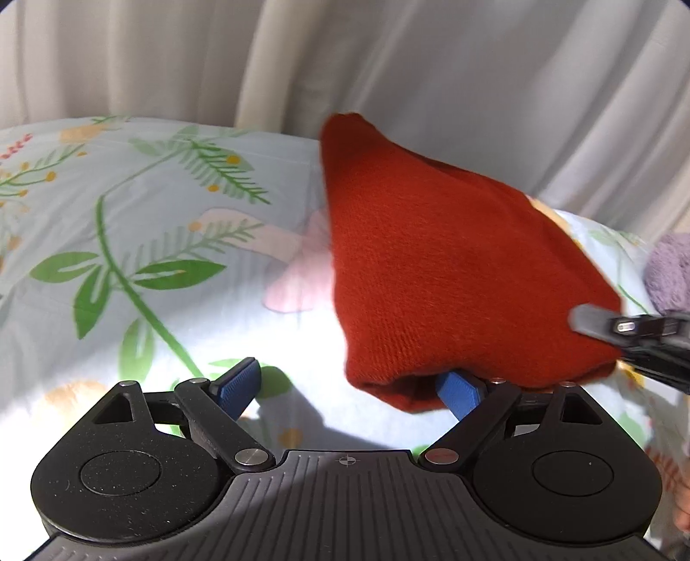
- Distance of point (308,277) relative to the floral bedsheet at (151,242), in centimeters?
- 10.8cm
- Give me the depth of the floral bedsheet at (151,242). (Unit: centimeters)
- 17.9cm
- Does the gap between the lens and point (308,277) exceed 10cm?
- Yes
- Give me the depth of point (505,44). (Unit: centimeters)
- 26.2cm
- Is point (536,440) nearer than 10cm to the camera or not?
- Yes
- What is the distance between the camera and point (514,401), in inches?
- 3.1in
